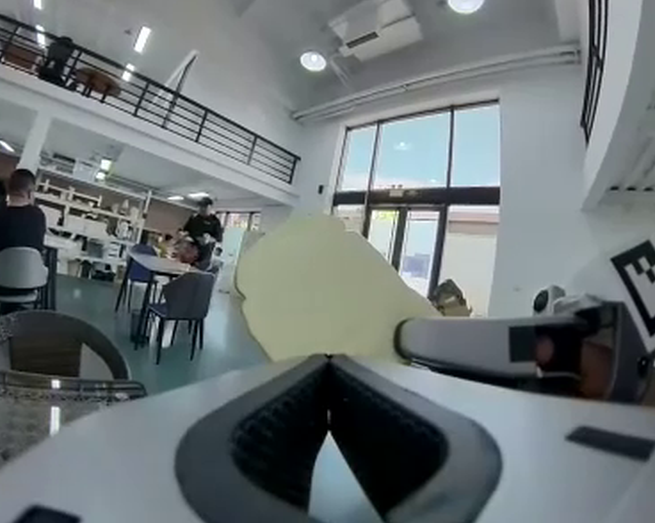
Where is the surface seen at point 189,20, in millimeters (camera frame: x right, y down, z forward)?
(-2755, -4732, 3693)

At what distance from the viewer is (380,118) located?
16.724 feet

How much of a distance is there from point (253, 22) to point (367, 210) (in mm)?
4599

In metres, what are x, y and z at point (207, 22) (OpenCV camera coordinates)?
(-2.431, -4.775, 3.860)

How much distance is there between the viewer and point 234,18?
4068 millimetres

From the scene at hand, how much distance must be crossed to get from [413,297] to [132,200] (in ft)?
18.204

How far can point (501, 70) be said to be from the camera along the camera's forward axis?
3.325 m

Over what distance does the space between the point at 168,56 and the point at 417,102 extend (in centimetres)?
552.7

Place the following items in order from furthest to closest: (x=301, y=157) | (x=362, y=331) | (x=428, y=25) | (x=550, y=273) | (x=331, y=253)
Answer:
(x=301, y=157)
(x=428, y=25)
(x=550, y=273)
(x=331, y=253)
(x=362, y=331)

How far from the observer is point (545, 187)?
10.127ft

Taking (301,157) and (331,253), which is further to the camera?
(301,157)

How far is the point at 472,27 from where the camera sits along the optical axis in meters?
3.375

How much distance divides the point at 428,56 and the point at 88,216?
670.2cm

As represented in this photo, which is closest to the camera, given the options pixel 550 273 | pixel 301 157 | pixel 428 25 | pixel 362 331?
pixel 362 331

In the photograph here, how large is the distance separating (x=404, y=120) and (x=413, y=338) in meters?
5.758

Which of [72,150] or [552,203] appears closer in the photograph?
[552,203]

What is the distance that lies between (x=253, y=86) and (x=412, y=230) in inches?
183.72

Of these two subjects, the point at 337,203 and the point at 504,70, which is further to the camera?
the point at 337,203

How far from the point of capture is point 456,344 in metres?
0.139

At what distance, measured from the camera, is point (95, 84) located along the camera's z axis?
2.968m

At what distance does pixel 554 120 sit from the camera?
2958mm

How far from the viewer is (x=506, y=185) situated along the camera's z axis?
11.297 ft

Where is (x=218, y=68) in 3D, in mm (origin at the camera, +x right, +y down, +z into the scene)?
(-2326, -4050, 4552)
